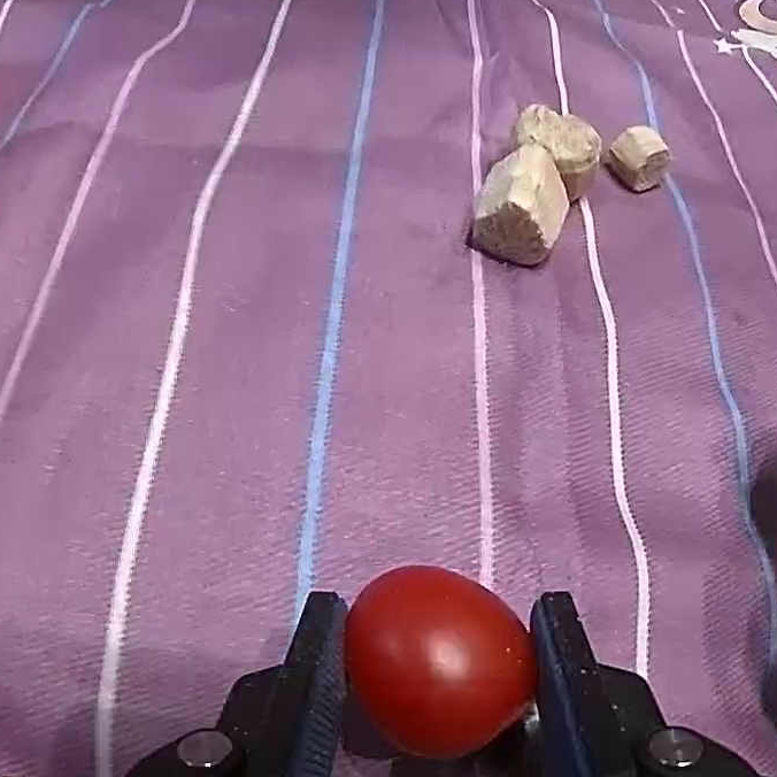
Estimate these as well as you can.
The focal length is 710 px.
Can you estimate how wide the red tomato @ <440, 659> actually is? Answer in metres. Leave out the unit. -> 0.030
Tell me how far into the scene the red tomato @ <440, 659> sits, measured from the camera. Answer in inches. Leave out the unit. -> 4.3
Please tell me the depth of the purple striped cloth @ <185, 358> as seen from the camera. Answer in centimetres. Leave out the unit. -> 18.0
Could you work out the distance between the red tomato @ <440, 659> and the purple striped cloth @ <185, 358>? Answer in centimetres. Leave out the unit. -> 11.3
